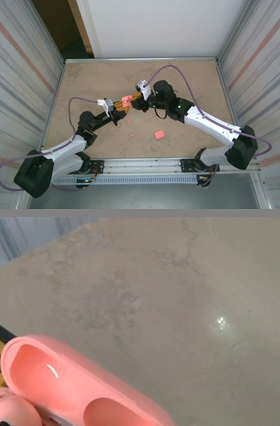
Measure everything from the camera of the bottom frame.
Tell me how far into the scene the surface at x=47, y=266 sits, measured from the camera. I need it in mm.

Around 581 millimeters

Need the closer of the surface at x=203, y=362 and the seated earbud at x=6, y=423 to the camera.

The seated earbud at x=6, y=423

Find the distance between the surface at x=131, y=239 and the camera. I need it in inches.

Around 23.5 inches

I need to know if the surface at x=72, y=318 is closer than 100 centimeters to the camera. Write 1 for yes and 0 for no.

1

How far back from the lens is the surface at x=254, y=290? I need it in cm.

Around 49.0 centimeters

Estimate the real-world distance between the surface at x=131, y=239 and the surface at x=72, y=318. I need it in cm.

Around 18.5 centimeters

